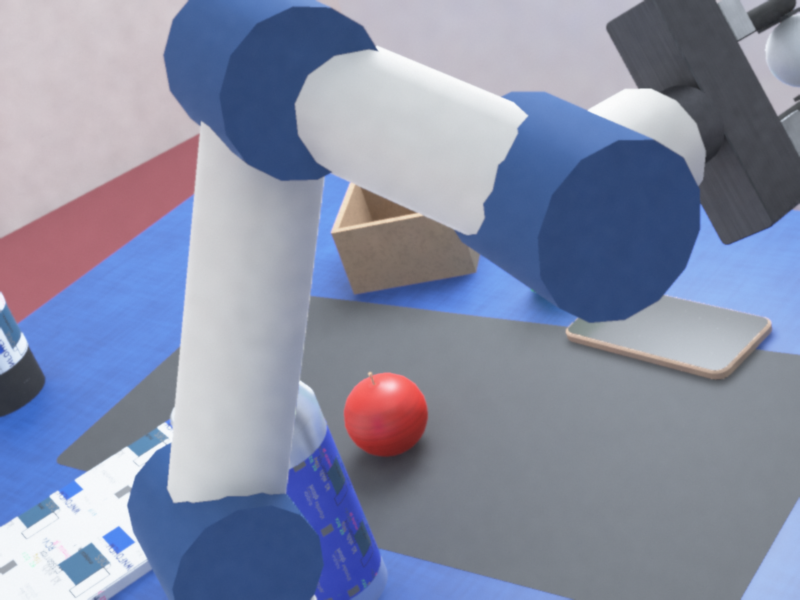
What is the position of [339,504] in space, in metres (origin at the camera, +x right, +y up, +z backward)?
(-0.038, -0.128, -0.862)

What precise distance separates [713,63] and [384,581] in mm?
420

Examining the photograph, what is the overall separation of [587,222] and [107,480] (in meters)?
0.661

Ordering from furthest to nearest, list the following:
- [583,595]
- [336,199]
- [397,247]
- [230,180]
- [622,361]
[336,199] → [397,247] → [622,361] → [583,595] → [230,180]

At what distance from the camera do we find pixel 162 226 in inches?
59.36

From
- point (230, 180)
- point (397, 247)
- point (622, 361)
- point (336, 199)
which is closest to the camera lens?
point (230, 180)

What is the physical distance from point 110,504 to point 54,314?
0.387 metres

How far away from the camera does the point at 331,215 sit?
1.404 metres

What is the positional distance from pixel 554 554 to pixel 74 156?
9.632 ft

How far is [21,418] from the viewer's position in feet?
4.085

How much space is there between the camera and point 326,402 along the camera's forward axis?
1.116 metres

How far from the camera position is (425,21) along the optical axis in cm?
161.6

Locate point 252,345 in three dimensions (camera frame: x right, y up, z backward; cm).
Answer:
(-6.8, -2.1, -64.1)

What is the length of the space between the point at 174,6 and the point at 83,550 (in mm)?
2796

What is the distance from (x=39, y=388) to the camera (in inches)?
50.22

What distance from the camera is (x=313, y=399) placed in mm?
845

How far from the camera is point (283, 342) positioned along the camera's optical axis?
648mm

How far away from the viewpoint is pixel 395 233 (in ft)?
3.966

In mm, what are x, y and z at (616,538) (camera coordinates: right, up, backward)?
(138, -152, -881)

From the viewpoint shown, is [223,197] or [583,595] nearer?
[223,197]

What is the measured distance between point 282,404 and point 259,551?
0.238 ft

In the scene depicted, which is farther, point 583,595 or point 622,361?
point 622,361
